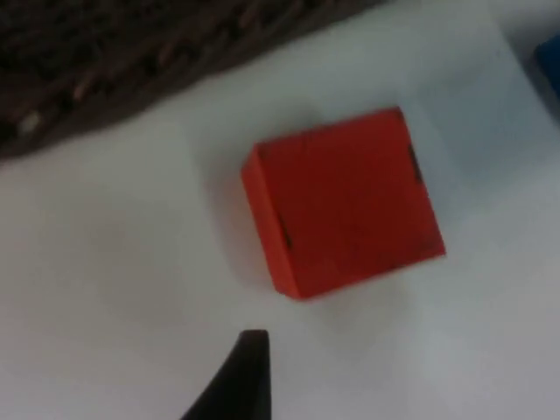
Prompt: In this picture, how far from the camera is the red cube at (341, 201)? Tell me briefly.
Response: Maybe 0.164 m.

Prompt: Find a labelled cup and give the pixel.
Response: I can't spot any labelled cup.

